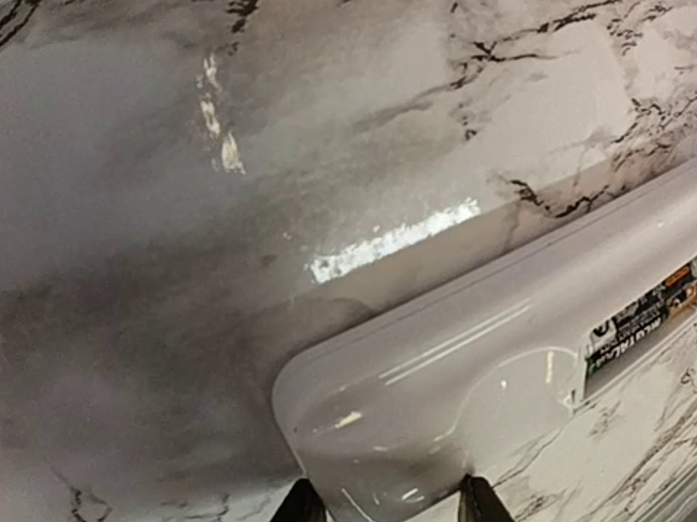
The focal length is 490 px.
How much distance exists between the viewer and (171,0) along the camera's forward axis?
2.25 inches

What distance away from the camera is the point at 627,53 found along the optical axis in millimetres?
90

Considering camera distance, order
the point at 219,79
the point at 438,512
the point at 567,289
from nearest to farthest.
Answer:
the point at 219,79, the point at 567,289, the point at 438,512

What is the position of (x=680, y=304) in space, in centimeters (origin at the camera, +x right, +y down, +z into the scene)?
(8.2, 1.1, 10.3)

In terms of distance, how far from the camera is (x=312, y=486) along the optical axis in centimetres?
8.2

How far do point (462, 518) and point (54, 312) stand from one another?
8.5 centimetres

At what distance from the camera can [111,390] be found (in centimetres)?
7.7

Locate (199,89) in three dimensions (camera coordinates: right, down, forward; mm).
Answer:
(-21, -24, 64)

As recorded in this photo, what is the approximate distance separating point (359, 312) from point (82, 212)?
51mm

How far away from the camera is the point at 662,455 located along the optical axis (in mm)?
208

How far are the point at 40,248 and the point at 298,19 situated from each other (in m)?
0.05

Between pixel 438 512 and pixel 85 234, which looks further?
pixel 438 512

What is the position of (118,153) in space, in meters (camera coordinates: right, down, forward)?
(-0.032, -0.015, 0.063)

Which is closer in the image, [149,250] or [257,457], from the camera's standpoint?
[149,250]

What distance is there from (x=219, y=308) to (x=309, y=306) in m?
0.02

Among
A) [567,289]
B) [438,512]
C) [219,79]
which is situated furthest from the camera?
[438,512]

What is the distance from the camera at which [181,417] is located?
85mm

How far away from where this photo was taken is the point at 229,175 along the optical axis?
0.232 feet

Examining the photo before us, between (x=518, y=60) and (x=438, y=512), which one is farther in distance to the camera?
(x=438, y=512)

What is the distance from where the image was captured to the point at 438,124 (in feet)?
0.26

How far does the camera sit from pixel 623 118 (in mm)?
97

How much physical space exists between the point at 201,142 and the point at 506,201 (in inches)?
2.30
